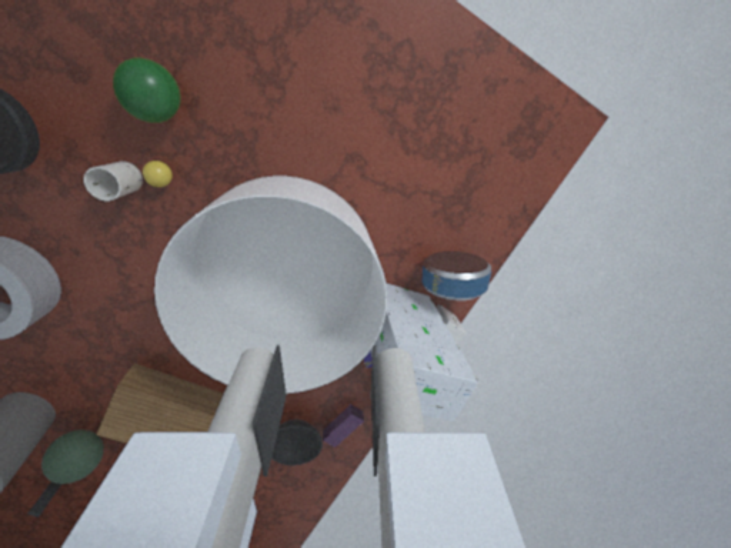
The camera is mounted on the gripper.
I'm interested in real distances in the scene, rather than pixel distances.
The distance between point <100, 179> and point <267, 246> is 18.9 cm.
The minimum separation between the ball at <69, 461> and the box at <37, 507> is 7.8 cm.
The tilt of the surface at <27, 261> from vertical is 0°.
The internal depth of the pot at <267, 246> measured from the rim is 10.8 cm.
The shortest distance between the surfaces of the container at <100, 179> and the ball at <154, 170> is 1.1 cm.
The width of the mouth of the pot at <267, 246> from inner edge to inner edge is 23.2 cm.
